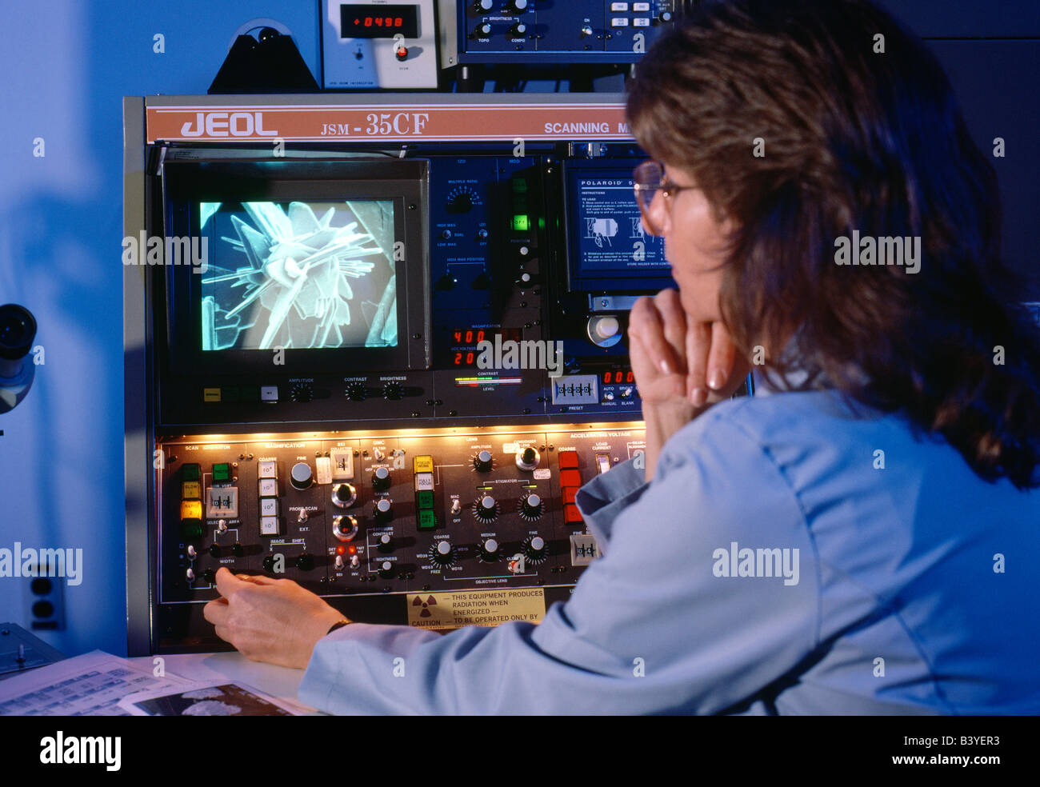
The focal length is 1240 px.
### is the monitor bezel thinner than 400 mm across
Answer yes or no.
yes

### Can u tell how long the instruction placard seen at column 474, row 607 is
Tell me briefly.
About 115 mm, I think.

